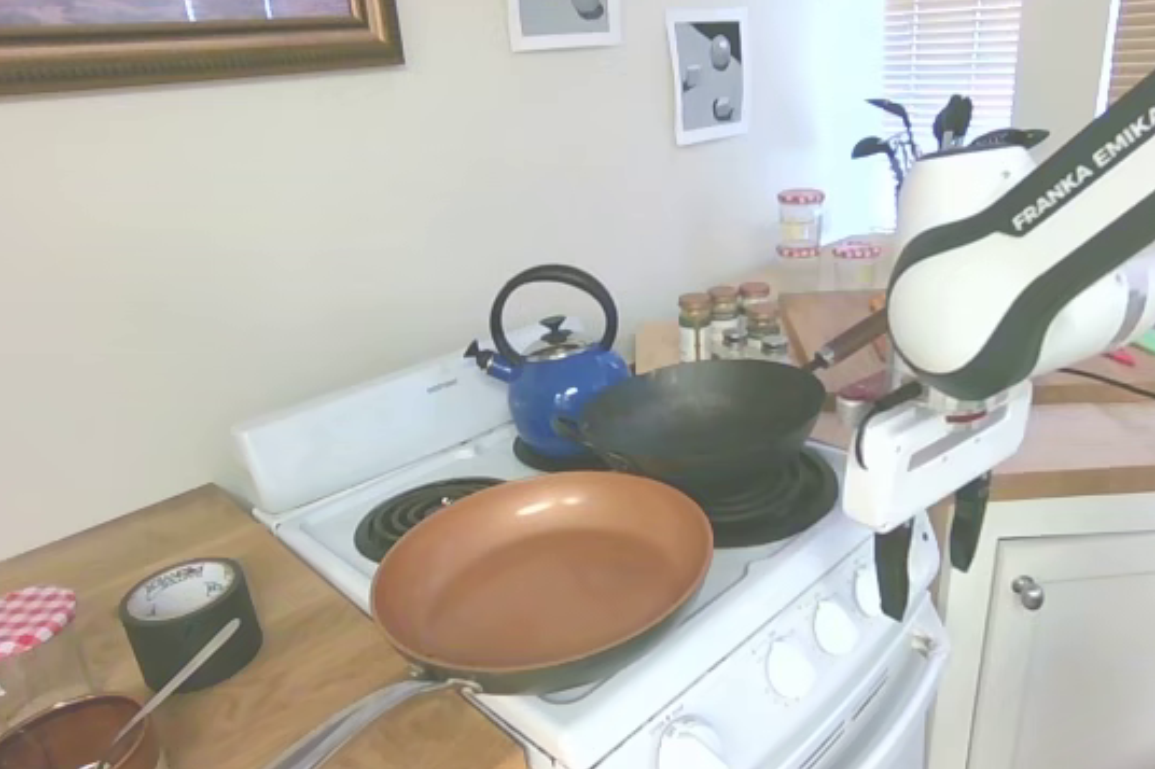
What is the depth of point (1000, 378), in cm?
46.1
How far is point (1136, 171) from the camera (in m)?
0.382
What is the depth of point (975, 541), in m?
0.703
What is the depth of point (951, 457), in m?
0.630
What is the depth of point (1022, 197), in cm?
42.5
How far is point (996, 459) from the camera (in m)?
0.675
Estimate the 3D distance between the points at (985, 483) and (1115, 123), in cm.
36.9
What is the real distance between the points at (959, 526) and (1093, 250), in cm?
35.6
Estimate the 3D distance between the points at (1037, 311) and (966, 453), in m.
0.235
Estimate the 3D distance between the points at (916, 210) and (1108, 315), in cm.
14.5
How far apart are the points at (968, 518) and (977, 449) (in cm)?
7.5
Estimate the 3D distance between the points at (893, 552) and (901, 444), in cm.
10.4
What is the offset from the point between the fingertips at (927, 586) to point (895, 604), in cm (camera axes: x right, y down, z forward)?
-3.7, 0.6, -3.1
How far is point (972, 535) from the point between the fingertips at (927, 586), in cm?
5.7
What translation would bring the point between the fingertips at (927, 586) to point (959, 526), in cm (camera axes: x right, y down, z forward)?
3.0, -4.8, 0.9
